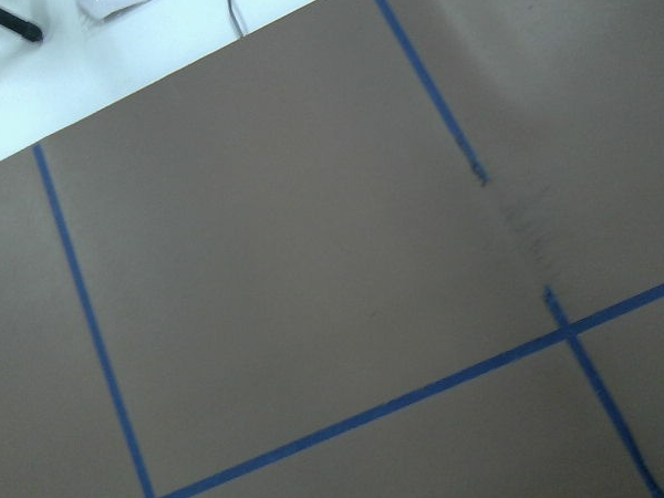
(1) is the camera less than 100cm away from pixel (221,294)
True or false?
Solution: True
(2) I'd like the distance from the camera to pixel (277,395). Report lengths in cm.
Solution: 47cm
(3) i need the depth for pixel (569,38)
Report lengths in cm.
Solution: 48cm
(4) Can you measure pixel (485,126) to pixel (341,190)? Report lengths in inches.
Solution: 6in
